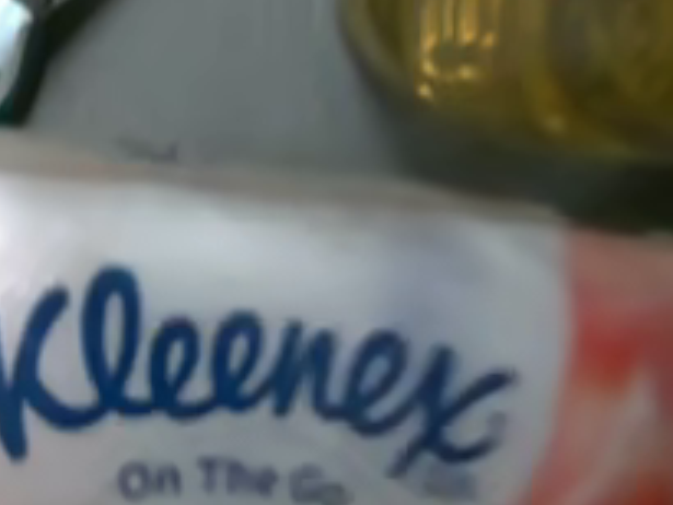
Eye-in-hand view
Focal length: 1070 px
Q1. How far is the surface at column 418, row 460 from me, looking through this camera?
A1. Its depth is about 63 mm.

Q2. The surface at column 146, row 100 closer than 380 mm to the lens?
A2. Yes

Q3. What is the distance between the surface at column 169, row 283 and the surface at column 500, row 441, measured point to point?
A3. They're about 21 mm apart.

Q4. Guess how far the surface at column 500, row 441 is from the lens.
A4. The camera is 64 mm from the surface at column 500, row 441.

Q5. If you measured straight from the surface at column 408, row 368 to the surface at column 648, row 309 with a ruler, what would you get?
A5. My estimate is 15 mm.

